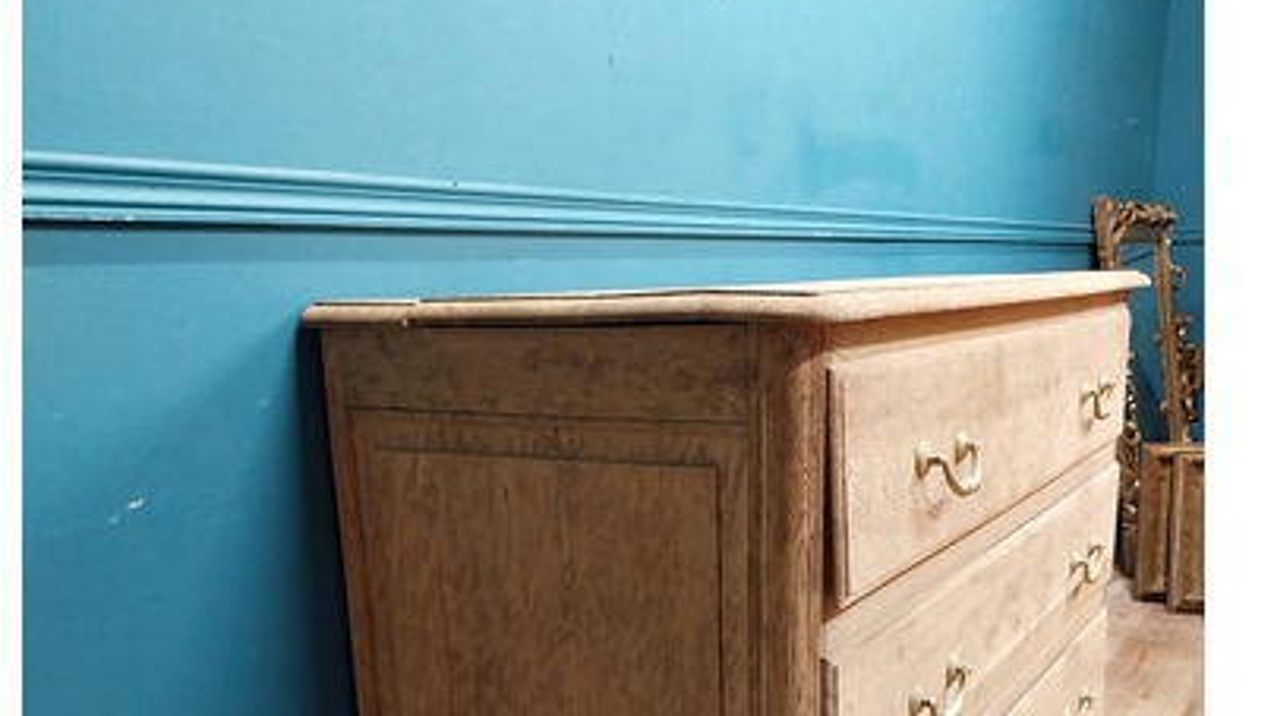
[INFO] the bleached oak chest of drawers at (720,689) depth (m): 1.625
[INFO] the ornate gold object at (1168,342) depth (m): 4.466
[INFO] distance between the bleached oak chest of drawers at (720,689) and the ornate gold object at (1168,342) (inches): 125.0
